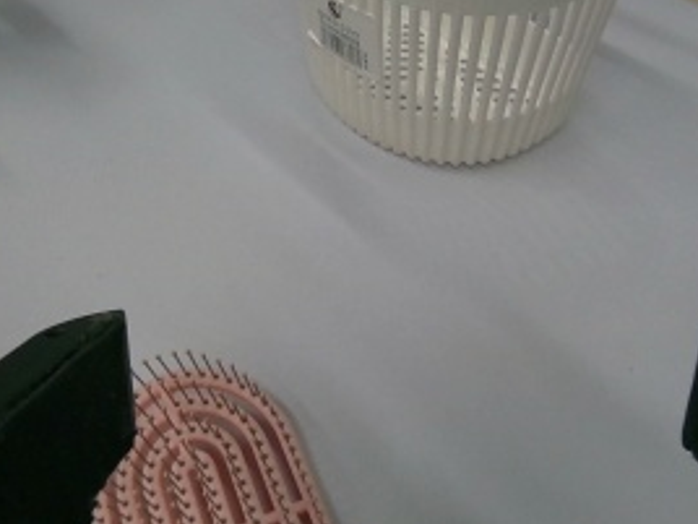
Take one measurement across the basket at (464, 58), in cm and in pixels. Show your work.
Physical span ≈ 13.0 cm
Opposite edges: (311, 70), (587, 70)
Apparent span = 587 - 311 = 276 px
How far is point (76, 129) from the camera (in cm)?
30.9
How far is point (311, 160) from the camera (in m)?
0.29
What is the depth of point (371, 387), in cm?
21.8
